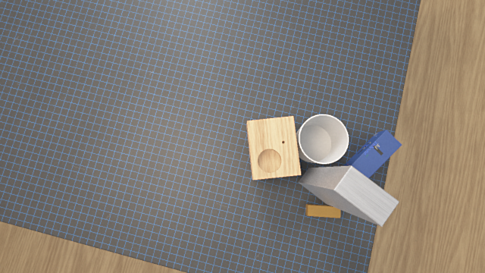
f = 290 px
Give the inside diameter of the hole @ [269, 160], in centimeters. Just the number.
3.4
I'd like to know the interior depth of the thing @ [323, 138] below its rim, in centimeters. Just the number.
6.8
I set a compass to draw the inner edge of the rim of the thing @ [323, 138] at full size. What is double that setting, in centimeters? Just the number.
6.9
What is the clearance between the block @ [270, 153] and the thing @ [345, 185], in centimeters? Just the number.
1.5
